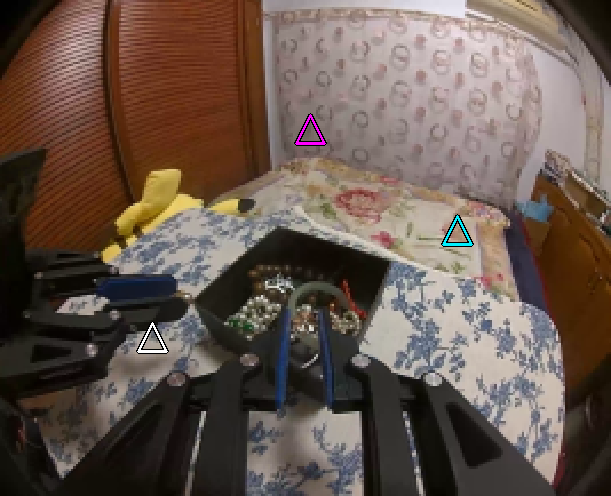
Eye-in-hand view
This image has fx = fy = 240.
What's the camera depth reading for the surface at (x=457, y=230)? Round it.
84cm.
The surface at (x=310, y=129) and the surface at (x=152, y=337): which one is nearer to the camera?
The surface at (x=152, y=337).
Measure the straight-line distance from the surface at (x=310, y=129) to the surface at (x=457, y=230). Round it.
161cm.
